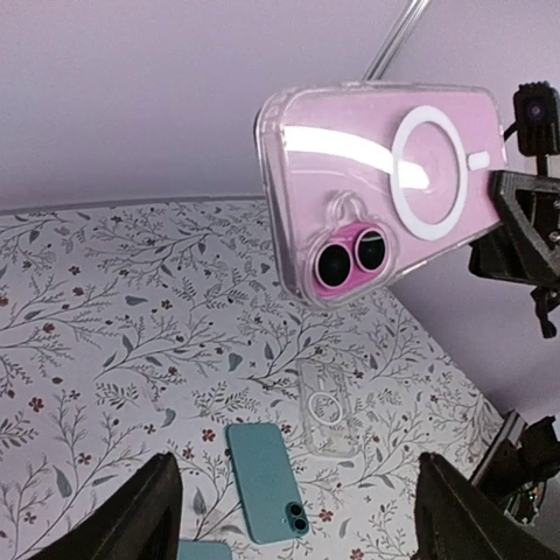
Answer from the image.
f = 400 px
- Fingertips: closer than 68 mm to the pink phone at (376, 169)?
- No.
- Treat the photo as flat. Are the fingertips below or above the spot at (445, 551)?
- Above.
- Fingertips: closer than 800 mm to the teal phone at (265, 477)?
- Yes.
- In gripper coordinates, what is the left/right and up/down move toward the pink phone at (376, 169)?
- 28 mm right and 62 mm up.
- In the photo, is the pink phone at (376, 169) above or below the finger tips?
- Above.
